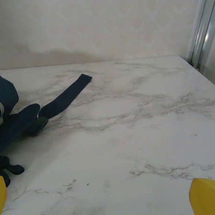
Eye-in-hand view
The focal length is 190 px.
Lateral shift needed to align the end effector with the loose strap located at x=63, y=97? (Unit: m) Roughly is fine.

Left by 0.06 metres.

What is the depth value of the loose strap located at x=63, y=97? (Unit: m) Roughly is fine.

About 0.33 metres.

